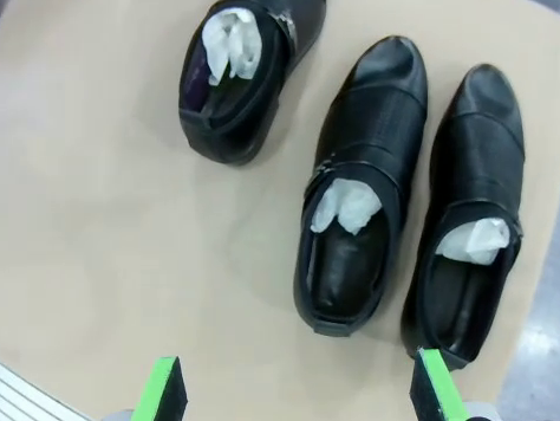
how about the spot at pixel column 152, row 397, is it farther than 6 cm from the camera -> Yes.
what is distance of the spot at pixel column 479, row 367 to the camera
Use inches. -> 13.9 in or so.
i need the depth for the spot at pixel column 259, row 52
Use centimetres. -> I'd say 33.1 cm.
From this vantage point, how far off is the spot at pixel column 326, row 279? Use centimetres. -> Looks like 33.9 cm.
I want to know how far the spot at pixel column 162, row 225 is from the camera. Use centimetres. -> Somewhere near 41.5 cm.
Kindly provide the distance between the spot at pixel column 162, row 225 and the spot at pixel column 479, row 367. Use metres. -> ~0.335 m
